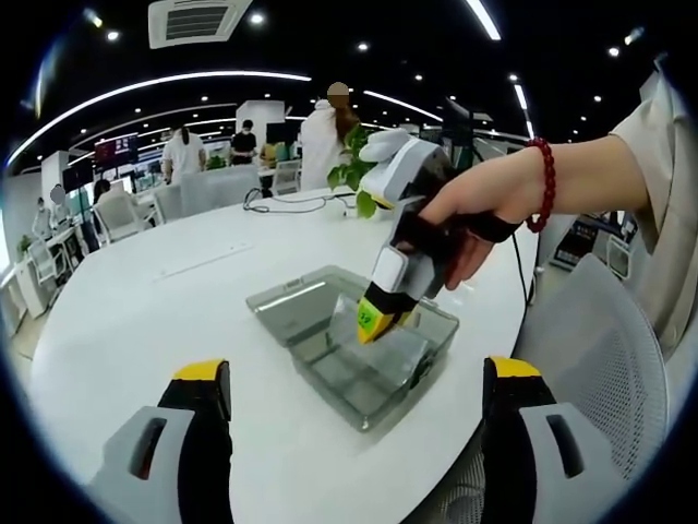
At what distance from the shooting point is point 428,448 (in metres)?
0.147

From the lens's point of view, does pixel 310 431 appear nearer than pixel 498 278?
Yes

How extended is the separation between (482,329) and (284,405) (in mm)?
279

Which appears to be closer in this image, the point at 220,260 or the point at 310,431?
the point at 310,431

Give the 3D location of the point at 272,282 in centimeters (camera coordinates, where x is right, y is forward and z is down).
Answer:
(-14.9, 39.5, 3.8)

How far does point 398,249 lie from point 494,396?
119 millimetres

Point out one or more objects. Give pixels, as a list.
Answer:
- box [360, 411]

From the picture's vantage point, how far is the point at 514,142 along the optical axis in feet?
13.548

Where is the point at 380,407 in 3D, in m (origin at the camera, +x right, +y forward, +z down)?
(0.020, 0.153, 0.115)

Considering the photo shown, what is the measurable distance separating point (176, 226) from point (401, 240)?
952mm

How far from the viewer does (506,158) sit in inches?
5.01

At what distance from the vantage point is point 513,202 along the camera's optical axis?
13.1 centimetres

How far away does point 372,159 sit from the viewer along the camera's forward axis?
0.188 metres

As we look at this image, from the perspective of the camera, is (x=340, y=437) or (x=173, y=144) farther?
(x=173, y=144)

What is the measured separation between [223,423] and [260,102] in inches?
239.81

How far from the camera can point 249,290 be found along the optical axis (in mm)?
365

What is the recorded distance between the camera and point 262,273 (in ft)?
1.379

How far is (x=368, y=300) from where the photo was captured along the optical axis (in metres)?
0.185
